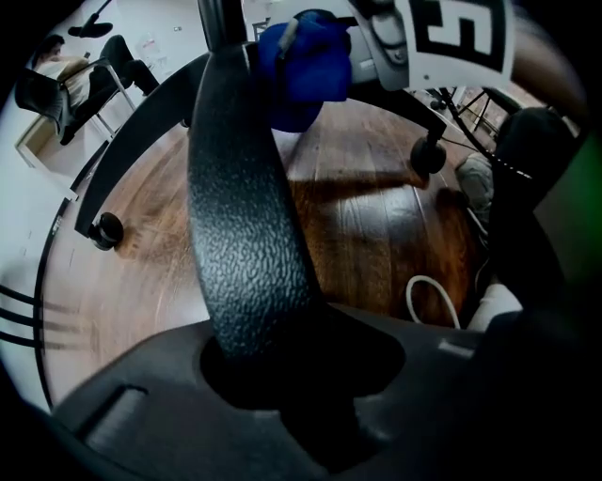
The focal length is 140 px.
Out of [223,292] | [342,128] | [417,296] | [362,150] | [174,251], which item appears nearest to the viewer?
[223,292]

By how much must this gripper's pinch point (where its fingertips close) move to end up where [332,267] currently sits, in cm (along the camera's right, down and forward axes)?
(2.8, -2.1, 3.5)

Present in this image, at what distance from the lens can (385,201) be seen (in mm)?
179

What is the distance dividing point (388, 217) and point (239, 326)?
19.6 centimetres

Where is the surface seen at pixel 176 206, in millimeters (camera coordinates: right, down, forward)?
(-196, -49, 184)

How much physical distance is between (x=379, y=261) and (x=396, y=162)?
0.20 metres

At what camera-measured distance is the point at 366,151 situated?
0.23 metres

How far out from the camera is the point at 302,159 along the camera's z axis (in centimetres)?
21.5

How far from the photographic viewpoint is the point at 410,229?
0.527 ft

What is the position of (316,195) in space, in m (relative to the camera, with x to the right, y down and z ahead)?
(0.024, -0.054, 0.183)

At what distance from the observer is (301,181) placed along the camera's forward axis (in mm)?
194

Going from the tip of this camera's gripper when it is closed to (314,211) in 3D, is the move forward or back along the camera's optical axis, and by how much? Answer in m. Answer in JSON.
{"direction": "forward", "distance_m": 0.063}

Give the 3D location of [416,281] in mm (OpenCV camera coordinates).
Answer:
(134, 52, 131)

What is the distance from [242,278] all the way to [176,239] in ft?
0.56

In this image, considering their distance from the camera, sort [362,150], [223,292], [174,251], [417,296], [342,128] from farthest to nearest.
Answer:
1. [342,128]
2. [362,150]
3. [174,251]
4. [417,296]
5. [223,292]

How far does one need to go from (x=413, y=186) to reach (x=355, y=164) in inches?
4.22

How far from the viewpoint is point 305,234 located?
16.1 centimetres

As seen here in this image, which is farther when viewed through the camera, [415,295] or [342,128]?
[342,128]

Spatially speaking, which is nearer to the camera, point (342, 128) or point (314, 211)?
point (314, 211)

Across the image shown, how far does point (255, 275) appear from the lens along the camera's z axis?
0.07 metres

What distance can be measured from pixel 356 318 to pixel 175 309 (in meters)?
0.19

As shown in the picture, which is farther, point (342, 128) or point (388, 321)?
point (342, 128)

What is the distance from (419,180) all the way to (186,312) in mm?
397

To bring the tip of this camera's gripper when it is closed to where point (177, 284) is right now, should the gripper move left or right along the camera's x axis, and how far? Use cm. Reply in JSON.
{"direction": "left", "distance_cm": 15.5}

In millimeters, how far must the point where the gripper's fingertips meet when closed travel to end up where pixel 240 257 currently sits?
70

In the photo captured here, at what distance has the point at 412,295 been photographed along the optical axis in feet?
0.42

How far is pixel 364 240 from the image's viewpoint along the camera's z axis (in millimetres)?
157
